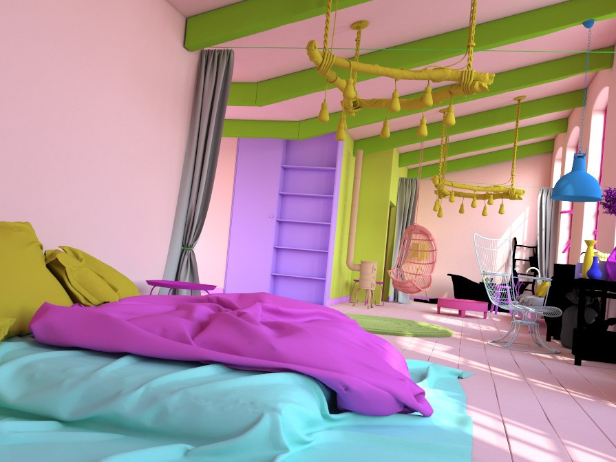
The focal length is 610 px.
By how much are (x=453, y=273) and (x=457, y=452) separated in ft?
42.4

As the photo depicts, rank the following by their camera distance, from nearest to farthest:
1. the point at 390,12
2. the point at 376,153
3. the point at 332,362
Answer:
the point at 332,362, the point at 390,12, the point at 376,153

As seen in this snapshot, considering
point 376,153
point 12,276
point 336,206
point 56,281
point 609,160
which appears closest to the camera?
point 12,276

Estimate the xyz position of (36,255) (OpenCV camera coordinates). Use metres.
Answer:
(-1.49, 0.14, 3.31)

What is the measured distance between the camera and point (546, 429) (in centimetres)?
310

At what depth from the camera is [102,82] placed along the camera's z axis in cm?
462

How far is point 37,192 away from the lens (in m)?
4.01

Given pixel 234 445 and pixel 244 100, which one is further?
pixel 244 100

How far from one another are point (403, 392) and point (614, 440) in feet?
3.70

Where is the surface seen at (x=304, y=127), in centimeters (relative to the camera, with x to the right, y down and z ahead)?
(-6, -163, 971)

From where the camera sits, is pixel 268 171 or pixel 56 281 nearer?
pixel 56 281

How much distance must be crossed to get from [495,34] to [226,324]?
5623 mm

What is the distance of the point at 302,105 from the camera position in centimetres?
900

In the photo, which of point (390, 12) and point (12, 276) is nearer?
point (12, 276)

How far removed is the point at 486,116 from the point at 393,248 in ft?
12.6

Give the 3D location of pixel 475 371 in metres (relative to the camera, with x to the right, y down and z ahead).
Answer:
(1.32, 1.10, 4.79)

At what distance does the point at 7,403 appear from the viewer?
2.41 meters

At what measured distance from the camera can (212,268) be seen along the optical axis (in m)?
10.8

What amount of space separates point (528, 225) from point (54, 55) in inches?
502

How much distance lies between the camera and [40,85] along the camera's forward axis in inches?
156

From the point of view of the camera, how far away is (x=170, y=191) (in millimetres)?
5787

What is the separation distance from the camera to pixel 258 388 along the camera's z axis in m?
2.43

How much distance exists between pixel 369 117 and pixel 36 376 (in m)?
7.63
